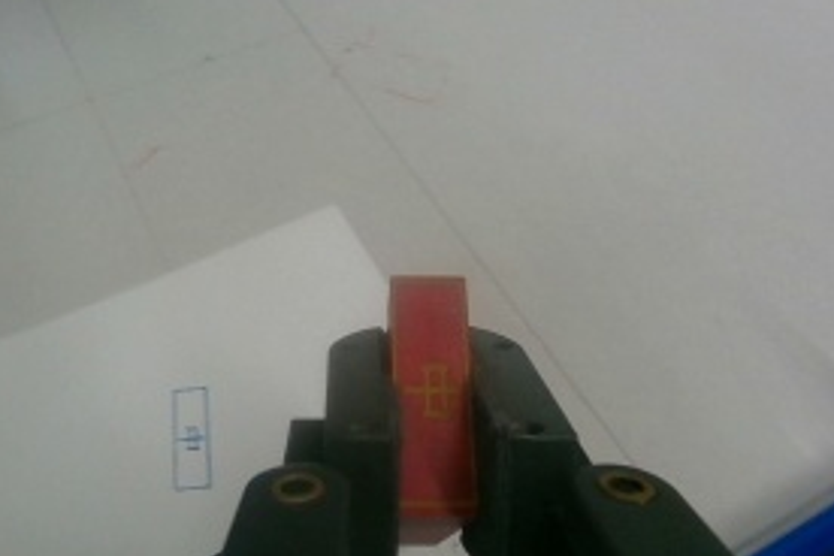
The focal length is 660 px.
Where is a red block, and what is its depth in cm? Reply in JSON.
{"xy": [427, 297], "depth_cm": 9.9}
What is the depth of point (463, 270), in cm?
21.3
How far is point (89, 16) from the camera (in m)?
0.28
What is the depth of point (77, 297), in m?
0.21
